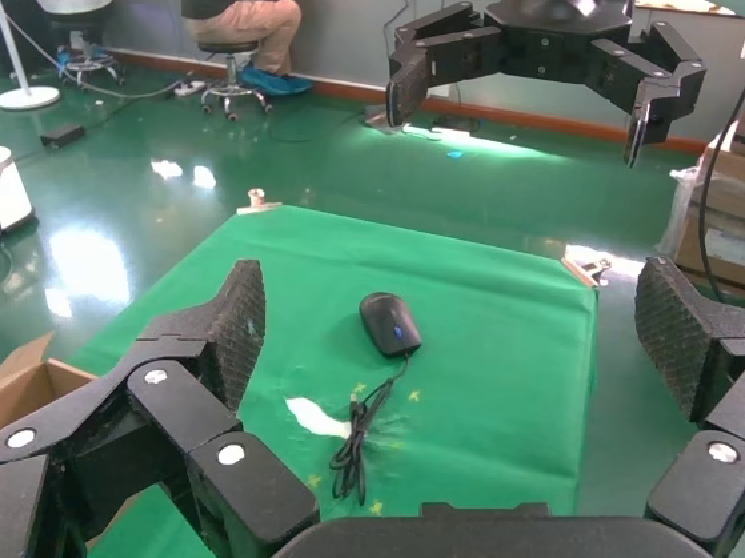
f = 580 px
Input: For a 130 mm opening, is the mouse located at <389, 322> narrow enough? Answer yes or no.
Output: Yes
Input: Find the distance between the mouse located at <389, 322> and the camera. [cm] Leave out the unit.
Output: 70.9
